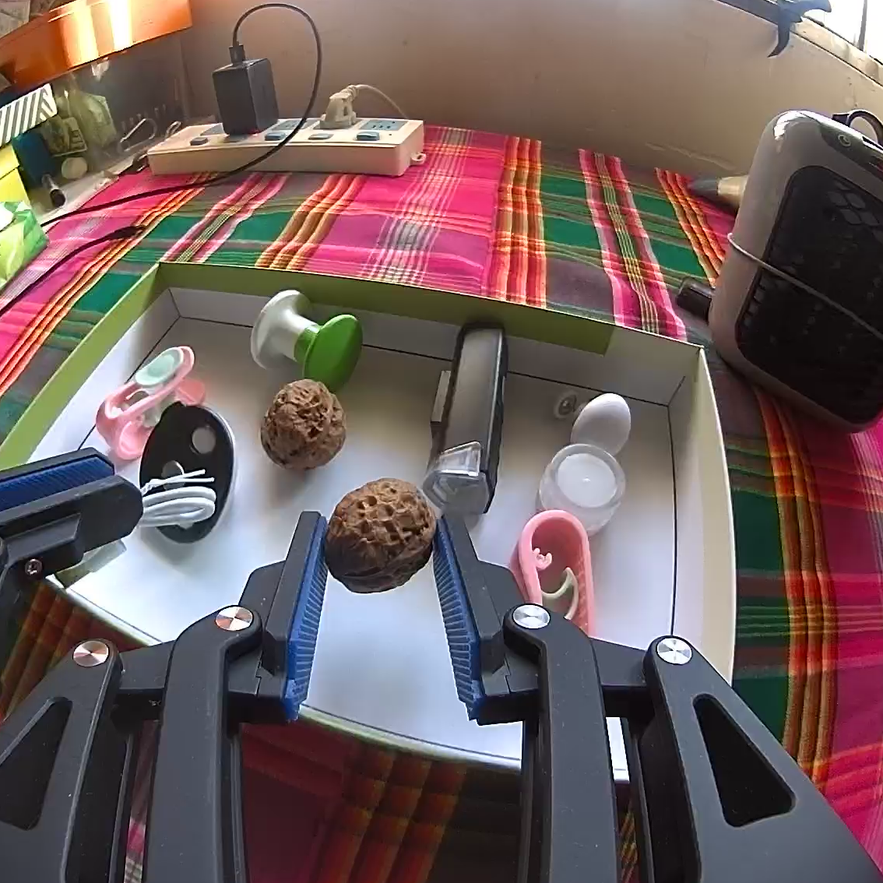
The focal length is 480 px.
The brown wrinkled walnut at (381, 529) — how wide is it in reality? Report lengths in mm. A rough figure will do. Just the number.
25
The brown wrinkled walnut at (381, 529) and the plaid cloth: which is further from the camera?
plaid cloth
